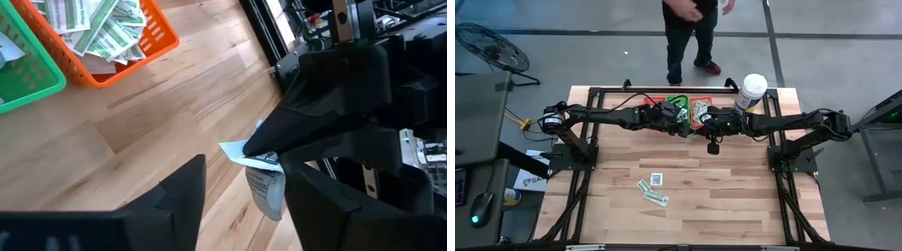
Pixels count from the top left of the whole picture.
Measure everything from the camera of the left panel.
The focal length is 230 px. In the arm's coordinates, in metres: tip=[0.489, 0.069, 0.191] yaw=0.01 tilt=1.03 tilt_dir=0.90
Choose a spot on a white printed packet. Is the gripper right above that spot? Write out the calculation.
White printed packet: pixel (266, 187)
Going straight down, the gripper lands at: (245, 166)
Error right in the picture ≈ 0.009 m
Error up in the picture ≈ -0.009 m
Picture right, in the arm's axes = (cos(yaw), sin(yaw)) = (cos(0.01), sin(0.01)) = (1.000, 0.010)
Picture up, in the arm's axes = (-sin(yaw), cos(yaw)) = (-0.010, 1.000)
Move = error right * picture right + error up * picture up = 0.009 * (1.000, 0.010) + (-0.009) * (-0.010, 1.000) = (0.009, -0.009) m
Target = tip + move = (0.489, 0.069) + (0.009, -0.009) = (0.498, 0.060) m
Length of the move = sqrt(0.009^2 + (-0.009)^2) = 0.013 m
Lined up (within 0.02 m)? 0.013 < 0.02, so yes
